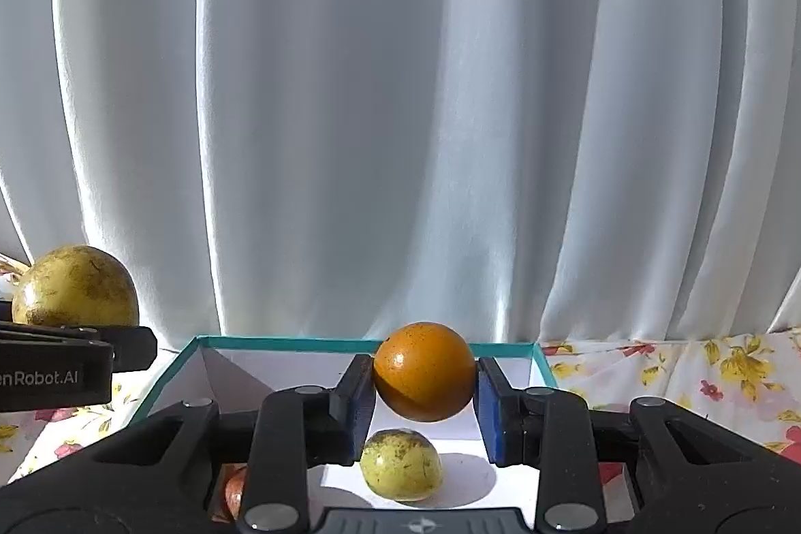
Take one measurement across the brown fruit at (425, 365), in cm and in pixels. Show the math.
Actual size ~ 2.6 cm
Endpoints: (425, 322), (425, 421)
Size in pixels = 421 - 322 = 99 px
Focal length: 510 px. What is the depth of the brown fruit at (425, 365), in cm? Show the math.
Depth = focal length * actual size / size in pixels = 510 * 2.6 / 99 = 13.4 cm
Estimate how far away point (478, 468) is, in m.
0.39
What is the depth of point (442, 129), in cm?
43.6
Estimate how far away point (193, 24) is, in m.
0.39
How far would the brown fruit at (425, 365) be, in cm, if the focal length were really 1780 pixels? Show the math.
Depth = focal length * actual size / size in pixels = 1780 * 2.6 / 99 = 46.7 cm
